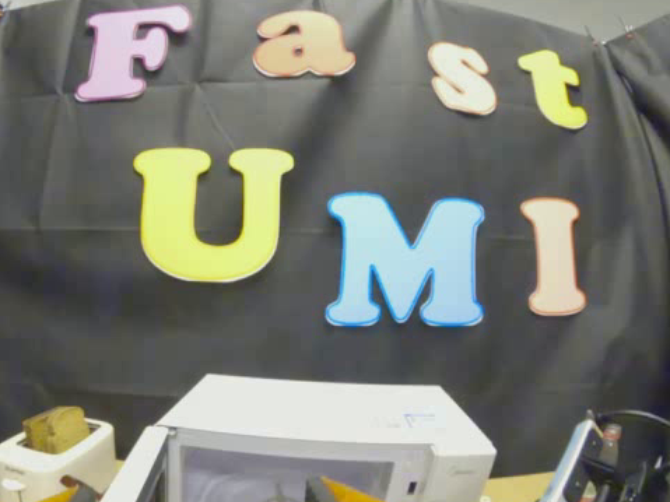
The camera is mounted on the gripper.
[INFO] depth at point (182,189): 94 cm
[INFO] point (502,348) depth value: 101 cm
[INFO] point (378,102) depth from viewpoint: 107 cm
[INFO] camera-to-point (329,80) distance: 106 cm
[INFO] point (115,473) depth: 64 cm
[INFO] lens-to-point (262,207) distance: 97 cm
[INFO] point (546,288) z-depth: 104 cm
